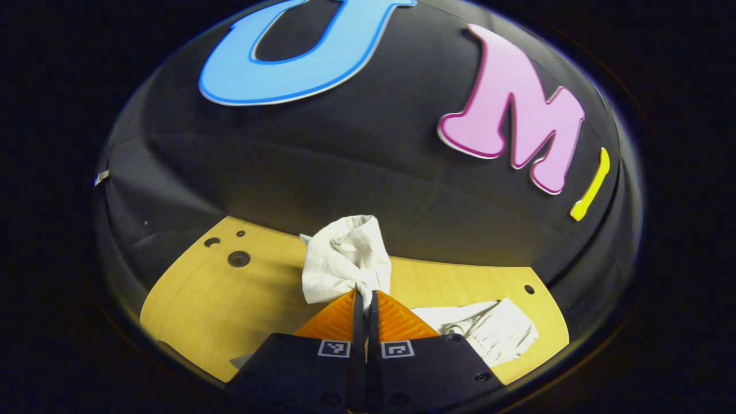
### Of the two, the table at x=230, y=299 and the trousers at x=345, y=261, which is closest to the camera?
trousers

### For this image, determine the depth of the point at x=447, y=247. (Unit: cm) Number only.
39.5

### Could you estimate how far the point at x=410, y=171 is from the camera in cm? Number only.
26.1

